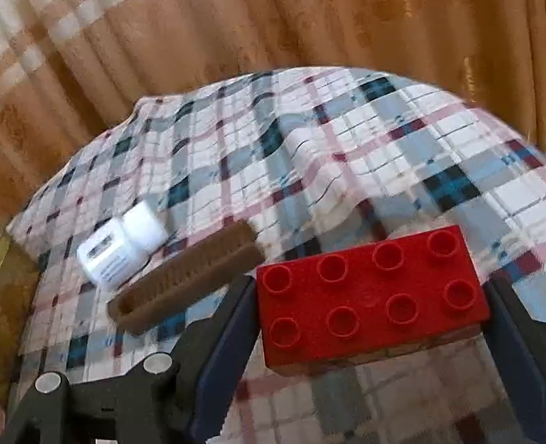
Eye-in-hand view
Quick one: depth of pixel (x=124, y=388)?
77 mm
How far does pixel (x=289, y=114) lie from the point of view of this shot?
271 mm
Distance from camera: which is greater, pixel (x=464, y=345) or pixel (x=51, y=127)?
pixel (x=51, y=127)
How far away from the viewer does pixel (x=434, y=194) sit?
173 mm
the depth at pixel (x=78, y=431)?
74 mm
